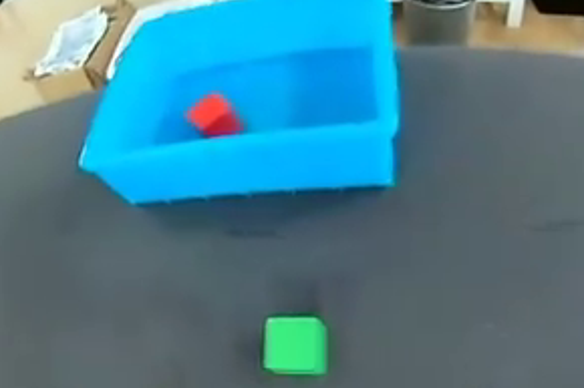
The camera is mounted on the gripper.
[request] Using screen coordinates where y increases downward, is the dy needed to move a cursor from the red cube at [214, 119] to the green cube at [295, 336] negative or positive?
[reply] positive
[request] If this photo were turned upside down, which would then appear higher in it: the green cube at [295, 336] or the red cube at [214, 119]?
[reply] the green cube
